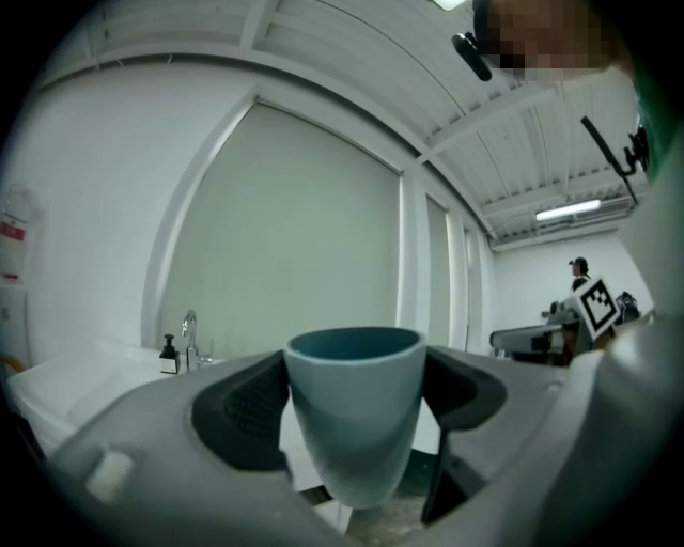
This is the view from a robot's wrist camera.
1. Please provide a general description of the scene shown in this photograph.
A gripper with dark fingers holds a blue-grey cup in a bright room with white walls and a white beamed ceiling. A basin with a tap stands on the left, in front of large windows covered by pale blinds. One person is partly visible at the upper right, and another person wearing a cap appears in the background on the right.
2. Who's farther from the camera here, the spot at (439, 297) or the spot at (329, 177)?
The spot at (439, 297).
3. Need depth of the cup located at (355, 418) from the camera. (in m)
Around 0.06 meters.
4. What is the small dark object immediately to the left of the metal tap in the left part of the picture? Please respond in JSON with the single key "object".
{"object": "pump bottle"}
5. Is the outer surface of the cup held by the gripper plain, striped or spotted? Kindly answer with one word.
Plain
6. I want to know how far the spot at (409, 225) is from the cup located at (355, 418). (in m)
Around 1.70 meters.
